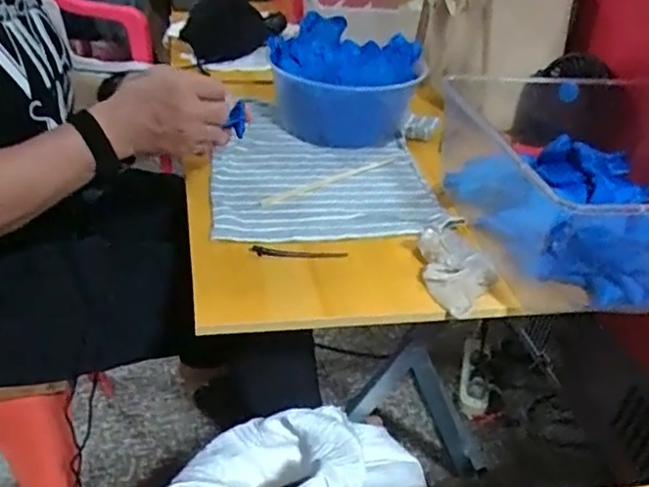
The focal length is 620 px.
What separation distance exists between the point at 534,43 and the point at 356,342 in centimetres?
70.2

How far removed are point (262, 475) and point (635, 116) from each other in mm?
744

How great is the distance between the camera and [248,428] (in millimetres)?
878

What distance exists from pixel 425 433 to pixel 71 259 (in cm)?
76.1

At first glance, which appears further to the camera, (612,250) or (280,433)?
(280,433)

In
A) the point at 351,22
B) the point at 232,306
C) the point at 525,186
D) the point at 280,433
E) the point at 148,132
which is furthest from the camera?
the point at 351,22

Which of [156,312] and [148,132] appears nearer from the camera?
[148,132]

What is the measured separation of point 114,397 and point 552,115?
991mm

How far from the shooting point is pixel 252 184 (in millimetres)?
845

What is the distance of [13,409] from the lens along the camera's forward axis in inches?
32.45

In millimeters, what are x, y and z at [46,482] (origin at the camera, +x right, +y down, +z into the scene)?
(-420, 361, 913)

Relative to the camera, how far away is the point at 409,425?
1.246 meters

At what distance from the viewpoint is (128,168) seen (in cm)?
72.0

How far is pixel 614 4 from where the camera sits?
1.115m

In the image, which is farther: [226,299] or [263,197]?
[263,197]

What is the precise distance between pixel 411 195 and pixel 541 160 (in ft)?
0.562

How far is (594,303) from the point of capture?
67.5cm

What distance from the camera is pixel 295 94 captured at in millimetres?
1012

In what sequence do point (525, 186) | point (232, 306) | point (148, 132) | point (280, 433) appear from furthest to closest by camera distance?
point (280, 433) > point (525, 186) > point (148, 132) > point (232, 306)

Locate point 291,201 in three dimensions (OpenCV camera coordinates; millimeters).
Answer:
(-43, -54, 800)

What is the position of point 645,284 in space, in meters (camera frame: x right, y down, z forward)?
(0.339, 0.043, 0.670)

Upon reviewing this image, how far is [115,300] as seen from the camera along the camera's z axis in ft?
2.660

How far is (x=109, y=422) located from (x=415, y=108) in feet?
2.776
